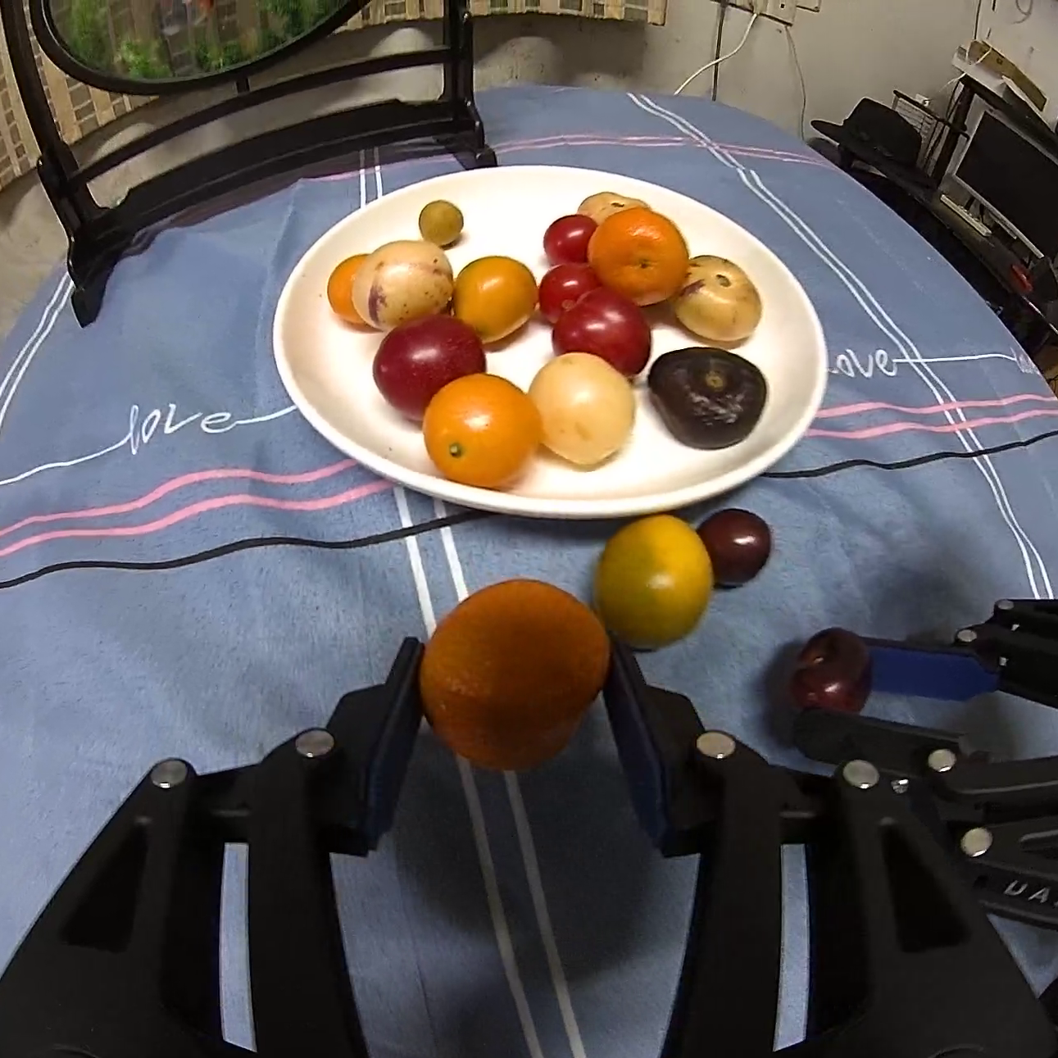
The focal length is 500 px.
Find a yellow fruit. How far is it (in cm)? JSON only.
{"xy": [656, 571], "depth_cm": 14.1}
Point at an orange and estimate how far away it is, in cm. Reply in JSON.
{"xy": [515, 664], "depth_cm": 9.7}
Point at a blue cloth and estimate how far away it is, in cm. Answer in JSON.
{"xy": [515, 923], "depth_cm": 11.6}
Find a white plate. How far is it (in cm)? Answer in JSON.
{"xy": [324, 356], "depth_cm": 20.0}
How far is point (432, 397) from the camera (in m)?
0.171
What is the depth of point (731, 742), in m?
0.076
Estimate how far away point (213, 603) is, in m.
0.162
